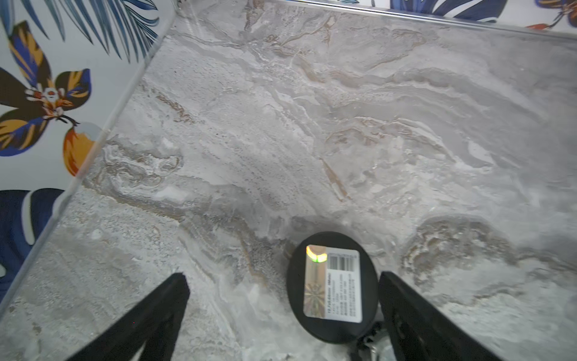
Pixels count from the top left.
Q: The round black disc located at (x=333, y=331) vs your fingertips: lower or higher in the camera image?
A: In the camera image, the round black disc located at (x=333, y=331) appears lower than the fingertips.
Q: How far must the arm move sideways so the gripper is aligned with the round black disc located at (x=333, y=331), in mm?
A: It's 41 mm right.
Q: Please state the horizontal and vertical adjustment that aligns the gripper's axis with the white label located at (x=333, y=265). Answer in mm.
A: The gripper should go 46 mm right and 68 mm down.
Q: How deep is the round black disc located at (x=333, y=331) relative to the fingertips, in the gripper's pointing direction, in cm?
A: I'd say 3.1 cm.
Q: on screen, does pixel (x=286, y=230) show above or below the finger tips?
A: Pixel (x=286, y=230) appears above the finger tips in the image.
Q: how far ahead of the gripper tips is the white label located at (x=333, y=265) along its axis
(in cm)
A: About 6.7 cm along the axis.
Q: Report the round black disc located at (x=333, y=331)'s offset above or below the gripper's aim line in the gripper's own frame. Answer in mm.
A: It's 99 mm down.
